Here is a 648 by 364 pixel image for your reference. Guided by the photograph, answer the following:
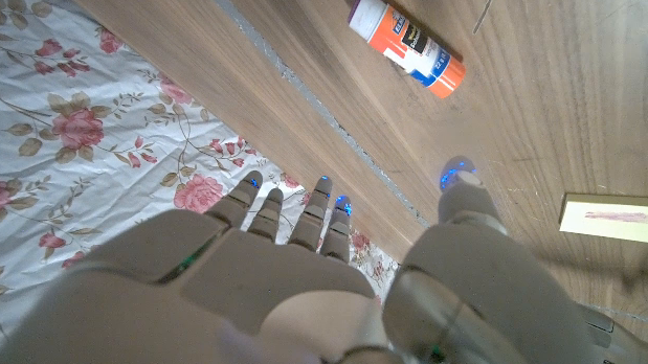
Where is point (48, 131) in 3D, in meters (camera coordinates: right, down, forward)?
(-0.399, -0.068, 0.345)

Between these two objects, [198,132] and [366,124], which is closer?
[366,124]

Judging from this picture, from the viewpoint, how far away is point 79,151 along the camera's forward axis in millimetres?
361

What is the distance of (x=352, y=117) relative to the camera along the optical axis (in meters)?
0.31

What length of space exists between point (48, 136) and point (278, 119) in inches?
12.97

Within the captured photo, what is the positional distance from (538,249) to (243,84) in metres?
0.53

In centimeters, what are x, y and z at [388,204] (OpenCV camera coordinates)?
(13.4, 4.3, 48.1)

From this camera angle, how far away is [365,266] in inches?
28.68

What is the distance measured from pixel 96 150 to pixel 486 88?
1.729ft

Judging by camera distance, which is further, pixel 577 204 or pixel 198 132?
pixel 198 132

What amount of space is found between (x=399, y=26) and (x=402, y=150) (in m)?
0.17

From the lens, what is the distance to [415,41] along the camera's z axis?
17.8cm

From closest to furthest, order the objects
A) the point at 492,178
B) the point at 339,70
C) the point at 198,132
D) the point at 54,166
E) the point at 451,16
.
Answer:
1. the point at 451,16
2. the point at 339,70
3. the point at 492,178
4. the point at 54,166
5. the point at 198,132

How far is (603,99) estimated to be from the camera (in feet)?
0.58

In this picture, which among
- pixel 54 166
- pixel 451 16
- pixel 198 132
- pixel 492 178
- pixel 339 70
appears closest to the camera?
pixel 451 16

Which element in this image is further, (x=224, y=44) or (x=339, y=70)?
(x=224, y=44)

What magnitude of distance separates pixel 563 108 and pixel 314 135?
285 millimetres

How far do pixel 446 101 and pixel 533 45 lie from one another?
0.07 metres

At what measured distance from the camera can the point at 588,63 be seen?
0.16 m

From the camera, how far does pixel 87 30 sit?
0.38 m

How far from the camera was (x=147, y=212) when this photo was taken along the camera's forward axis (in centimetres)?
40.6

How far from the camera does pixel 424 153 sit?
30.7cm

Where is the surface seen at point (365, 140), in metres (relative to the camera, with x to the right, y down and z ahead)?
(0.060, -0.055, 0.338)
